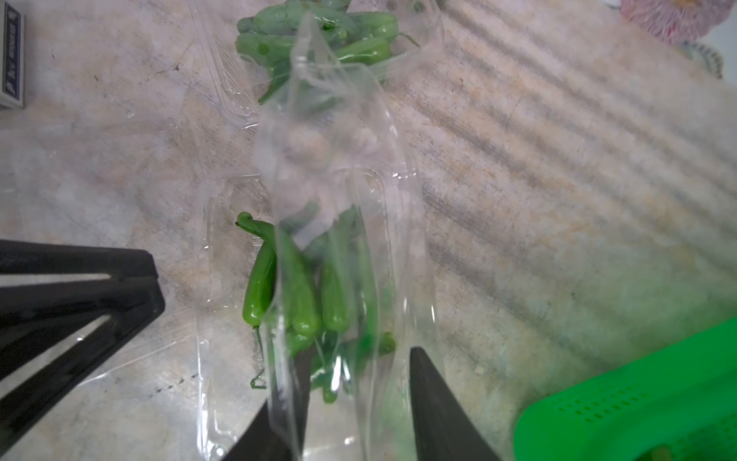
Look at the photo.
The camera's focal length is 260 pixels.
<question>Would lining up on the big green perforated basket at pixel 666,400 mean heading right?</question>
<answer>yes</answer>
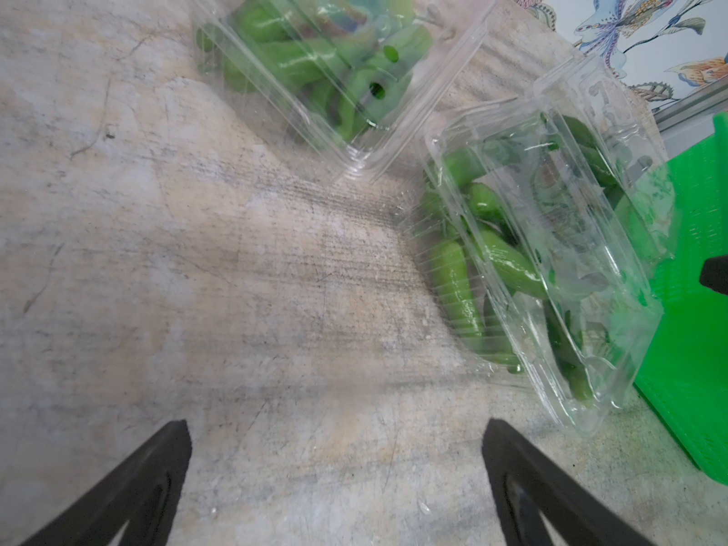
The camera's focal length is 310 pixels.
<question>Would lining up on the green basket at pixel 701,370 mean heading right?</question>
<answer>yes</answer>
